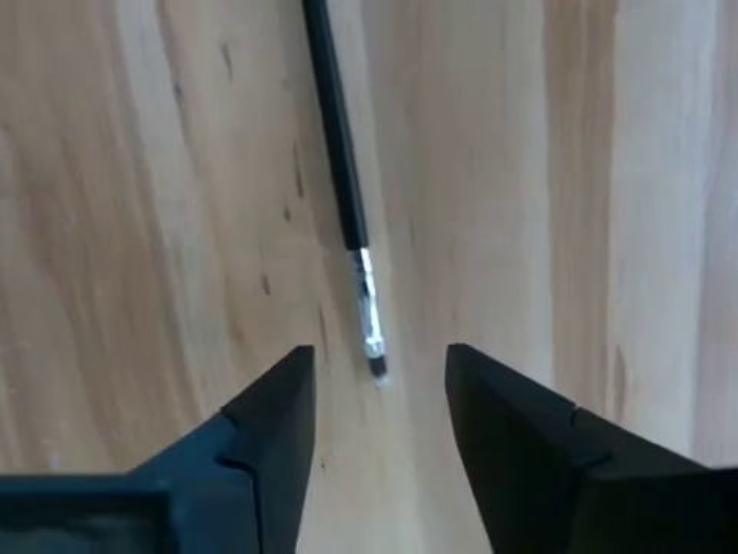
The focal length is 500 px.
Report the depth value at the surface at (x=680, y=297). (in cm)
Around 14.7 cm.
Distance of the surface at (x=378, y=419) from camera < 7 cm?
No.
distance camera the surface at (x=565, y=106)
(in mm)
Around 128 mm.
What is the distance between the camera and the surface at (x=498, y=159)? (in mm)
Around 129 mm.
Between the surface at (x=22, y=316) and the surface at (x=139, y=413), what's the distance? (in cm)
Around 3.9 cm.
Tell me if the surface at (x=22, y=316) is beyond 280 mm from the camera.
No.
